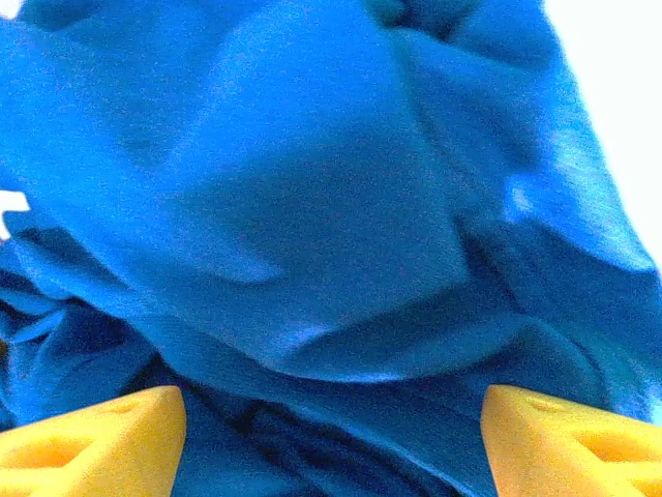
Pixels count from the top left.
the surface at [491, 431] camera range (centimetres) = 8.9
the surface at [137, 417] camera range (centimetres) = 7.4
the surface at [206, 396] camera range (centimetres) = 11.8
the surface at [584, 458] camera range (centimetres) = 6.1
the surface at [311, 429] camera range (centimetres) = 11.2
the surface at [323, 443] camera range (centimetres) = 11.1
